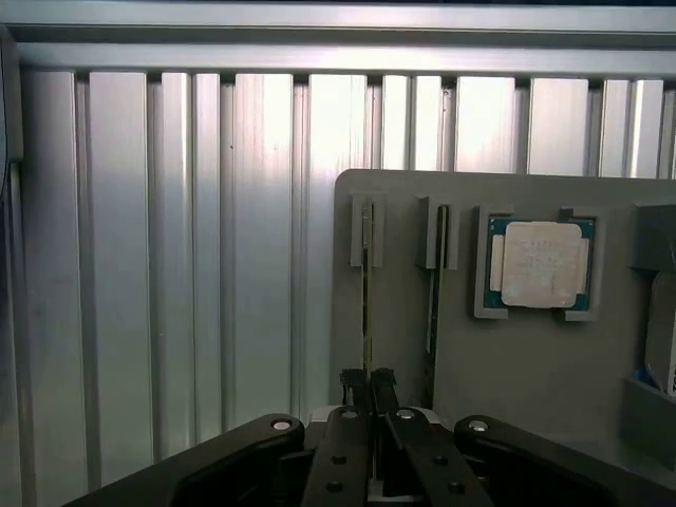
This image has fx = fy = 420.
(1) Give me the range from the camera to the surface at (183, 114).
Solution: roughly 8.9 inches
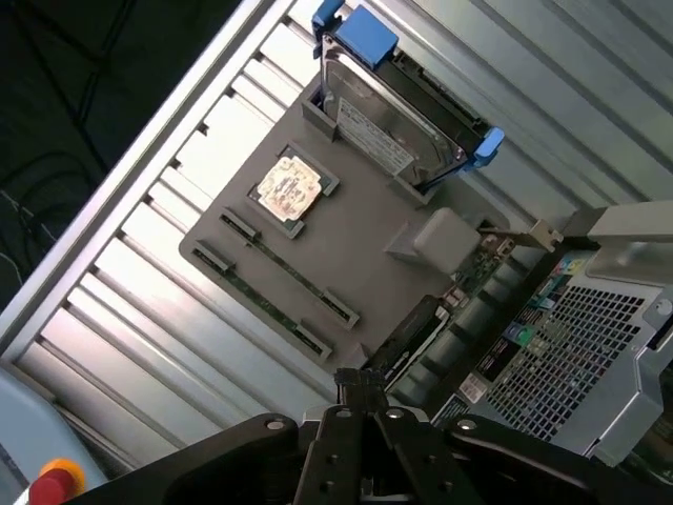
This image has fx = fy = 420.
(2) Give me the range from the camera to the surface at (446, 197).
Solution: roughly 14.3 inches
